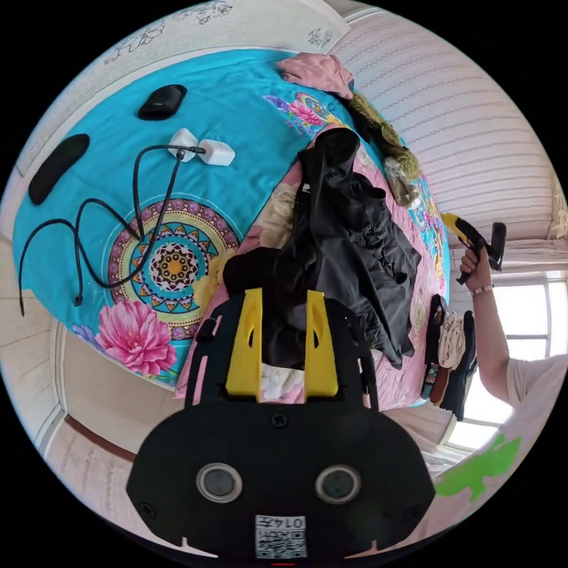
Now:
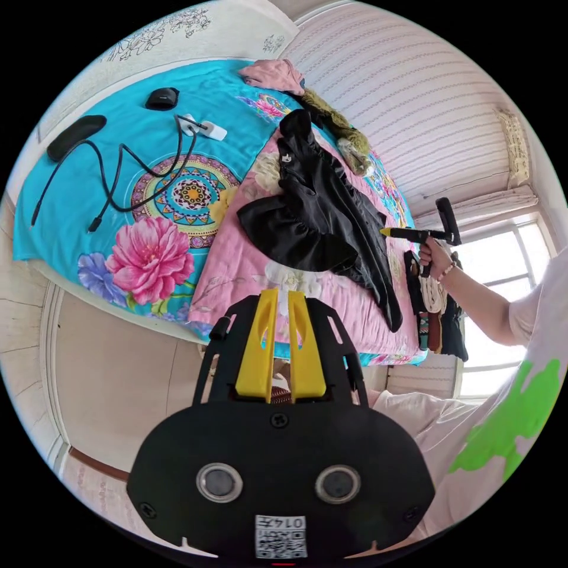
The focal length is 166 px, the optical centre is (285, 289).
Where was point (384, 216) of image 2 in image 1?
[420, 255]
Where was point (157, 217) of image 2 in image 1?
[135, 301]
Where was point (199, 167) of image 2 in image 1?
[185, 222]
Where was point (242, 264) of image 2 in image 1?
hidden
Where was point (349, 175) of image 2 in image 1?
[392, 206]
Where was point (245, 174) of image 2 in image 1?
[247, 229]
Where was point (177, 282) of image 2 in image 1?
[161, 368]
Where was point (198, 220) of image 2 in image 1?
[179, 306]
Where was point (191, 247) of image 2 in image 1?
[172, 338]
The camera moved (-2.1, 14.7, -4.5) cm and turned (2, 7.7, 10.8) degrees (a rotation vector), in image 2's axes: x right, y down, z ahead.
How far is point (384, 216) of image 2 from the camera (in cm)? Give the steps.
In image 1: (420, 255)
Lens distortion: too large to triangulate
Depth by eye ≈ 67.0 cm
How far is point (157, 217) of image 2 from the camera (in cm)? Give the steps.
In image 1: (135, 301)
Lens distortion: too large to triangulate
Depth by eye ≈ 16.7 cm
